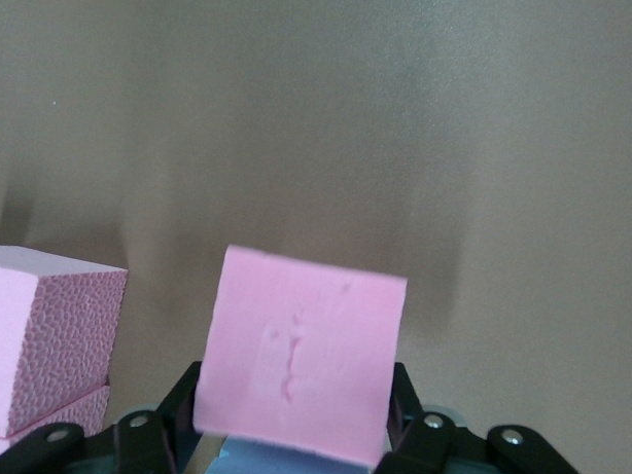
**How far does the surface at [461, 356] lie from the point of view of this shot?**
Approximately 18.7 centimetres.

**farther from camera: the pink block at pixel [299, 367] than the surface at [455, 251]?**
No

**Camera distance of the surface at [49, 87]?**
The surface at [49, 87] sits about 20.9 centimetres away.

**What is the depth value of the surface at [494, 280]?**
18.7 centimetres or so.

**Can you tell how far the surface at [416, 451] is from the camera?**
9.3 centimetres.

